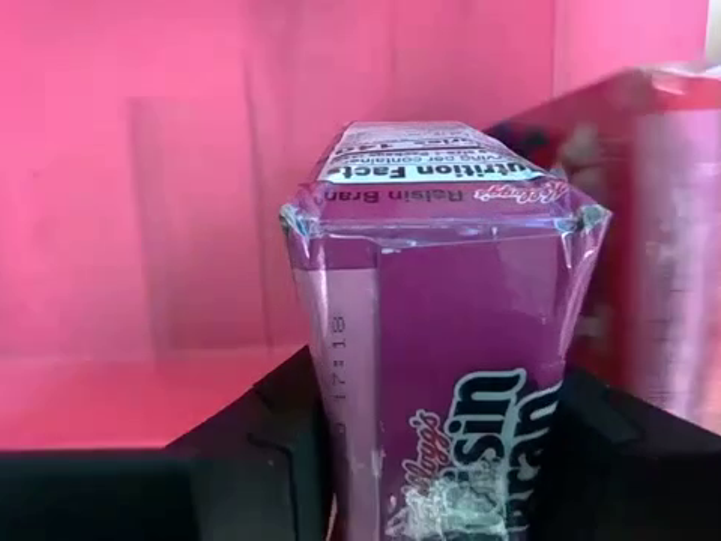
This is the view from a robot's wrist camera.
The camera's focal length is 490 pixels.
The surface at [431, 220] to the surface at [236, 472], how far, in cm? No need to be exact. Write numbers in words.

three centimetres

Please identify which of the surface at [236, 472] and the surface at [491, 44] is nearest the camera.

the surface at [236, 472]

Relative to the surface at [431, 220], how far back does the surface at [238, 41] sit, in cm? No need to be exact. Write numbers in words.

twelve centimetres

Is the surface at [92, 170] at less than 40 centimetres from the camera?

yep

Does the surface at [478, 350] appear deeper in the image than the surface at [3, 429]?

nope

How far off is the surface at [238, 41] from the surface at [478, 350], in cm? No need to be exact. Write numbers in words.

sixteen centimetres

